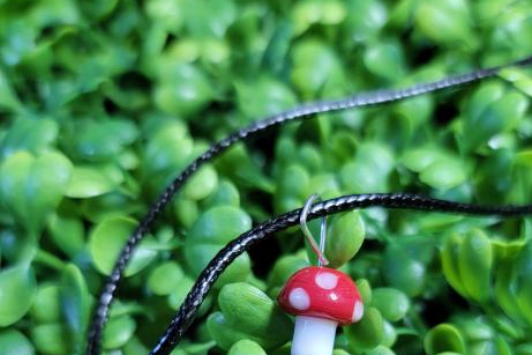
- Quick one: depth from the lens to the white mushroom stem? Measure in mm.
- ~187 mm.
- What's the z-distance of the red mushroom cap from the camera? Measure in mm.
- ~186 mm.
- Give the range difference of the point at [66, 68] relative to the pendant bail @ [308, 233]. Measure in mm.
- ~66 mm.
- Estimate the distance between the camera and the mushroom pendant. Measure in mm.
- ~188 mm.
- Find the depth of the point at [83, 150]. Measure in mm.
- ~232 mm.
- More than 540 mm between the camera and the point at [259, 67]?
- No.
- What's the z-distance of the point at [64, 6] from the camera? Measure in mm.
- ~265 mm.
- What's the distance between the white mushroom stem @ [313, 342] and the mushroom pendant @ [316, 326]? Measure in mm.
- ~3 mm.
